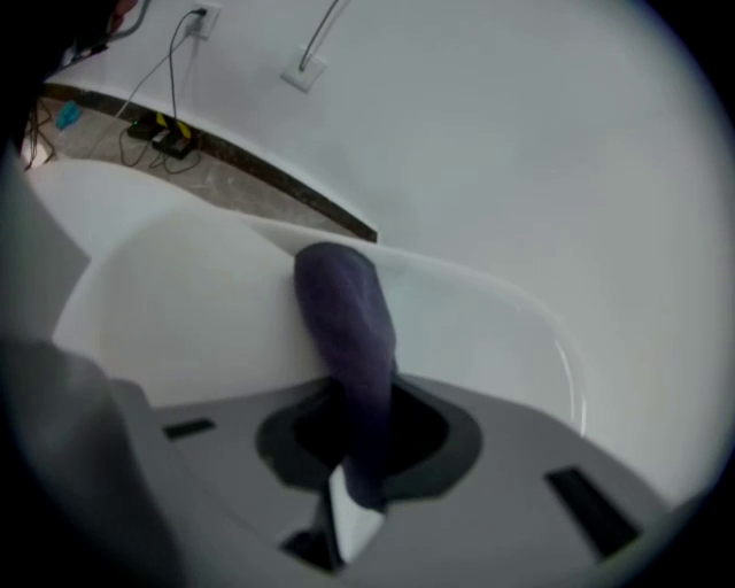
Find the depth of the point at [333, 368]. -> 95 millimeters.
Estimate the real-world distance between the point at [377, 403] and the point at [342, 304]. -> 59 millimeters.
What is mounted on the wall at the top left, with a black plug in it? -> A wall power outlet
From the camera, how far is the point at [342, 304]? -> 97 millimeters.
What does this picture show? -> A fisheye view over a grey device with a dark purple rounded object in the middle, a smooth white curved surface beyond it, and a pale wall with cables plugged in.
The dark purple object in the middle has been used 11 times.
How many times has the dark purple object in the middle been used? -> 11 times
